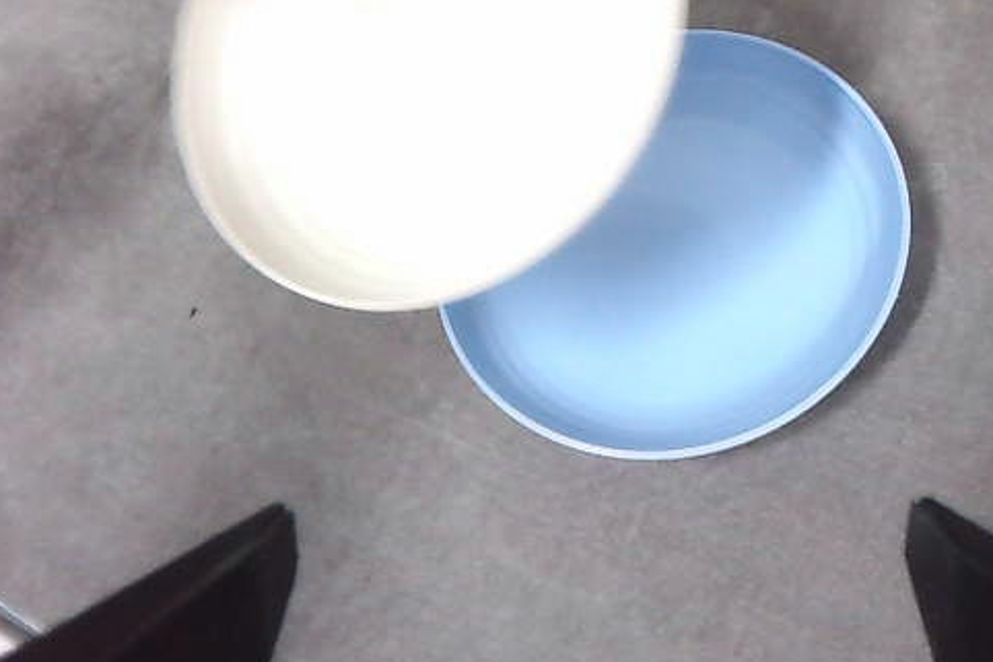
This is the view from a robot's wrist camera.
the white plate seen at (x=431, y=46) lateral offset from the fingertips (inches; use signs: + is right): -2.4
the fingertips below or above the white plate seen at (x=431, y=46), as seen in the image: below
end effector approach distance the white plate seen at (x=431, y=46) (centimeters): 24.5
